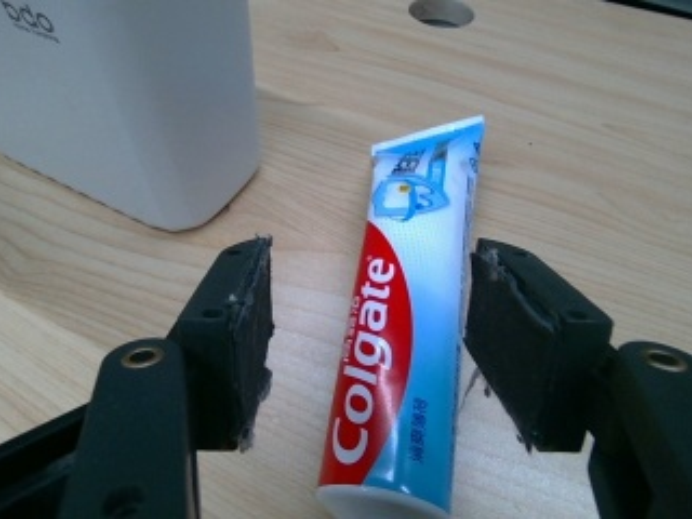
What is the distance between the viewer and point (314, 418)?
165 mm

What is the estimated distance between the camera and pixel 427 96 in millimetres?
288

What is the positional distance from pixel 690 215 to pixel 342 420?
21.0 cm

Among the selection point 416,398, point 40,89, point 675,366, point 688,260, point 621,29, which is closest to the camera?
point 675,366

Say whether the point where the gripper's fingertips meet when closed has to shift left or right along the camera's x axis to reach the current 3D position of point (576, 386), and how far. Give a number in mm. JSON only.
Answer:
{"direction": "right", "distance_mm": 30}

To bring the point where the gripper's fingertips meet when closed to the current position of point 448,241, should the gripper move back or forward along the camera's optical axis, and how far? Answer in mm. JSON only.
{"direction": "forward", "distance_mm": 65}

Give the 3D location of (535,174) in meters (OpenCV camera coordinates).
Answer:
(0.099, -0.045, 0.249)

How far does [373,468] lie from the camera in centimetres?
12.4

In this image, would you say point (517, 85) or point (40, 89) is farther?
point (517, 85)

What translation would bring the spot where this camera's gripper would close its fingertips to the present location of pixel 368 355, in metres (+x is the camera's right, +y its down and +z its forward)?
(0.001, 0.023, 0.031)

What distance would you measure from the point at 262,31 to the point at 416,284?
251 mm

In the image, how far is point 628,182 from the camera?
0.815 feet

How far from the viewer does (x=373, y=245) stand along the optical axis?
175mm

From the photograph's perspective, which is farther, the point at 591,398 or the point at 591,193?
the point at 591,193

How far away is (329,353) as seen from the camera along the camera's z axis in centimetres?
18.0

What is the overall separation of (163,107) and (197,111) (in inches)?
0.62

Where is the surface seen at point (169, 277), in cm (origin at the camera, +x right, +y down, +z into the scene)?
(-7.5, 0.8, 19.7)

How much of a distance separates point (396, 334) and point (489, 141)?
160 mm

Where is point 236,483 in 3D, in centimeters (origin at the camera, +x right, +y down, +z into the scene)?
(-3.5, 7.3, 15.1)

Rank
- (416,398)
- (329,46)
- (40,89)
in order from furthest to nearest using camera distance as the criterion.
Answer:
(329,46) > (40,89) > (416,398)

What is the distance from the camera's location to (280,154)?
0.249 metres

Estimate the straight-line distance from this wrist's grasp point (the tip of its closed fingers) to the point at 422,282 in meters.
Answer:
0.054

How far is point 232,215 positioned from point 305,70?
0.131 m

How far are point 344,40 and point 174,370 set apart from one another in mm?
311

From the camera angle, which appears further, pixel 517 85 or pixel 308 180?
pixel 517 85

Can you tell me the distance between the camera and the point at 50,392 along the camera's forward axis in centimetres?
16.5

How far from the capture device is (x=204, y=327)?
7.1 cm
